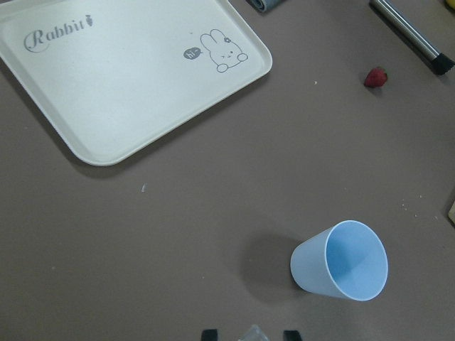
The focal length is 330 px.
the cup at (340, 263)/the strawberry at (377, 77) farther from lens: The strawberry.
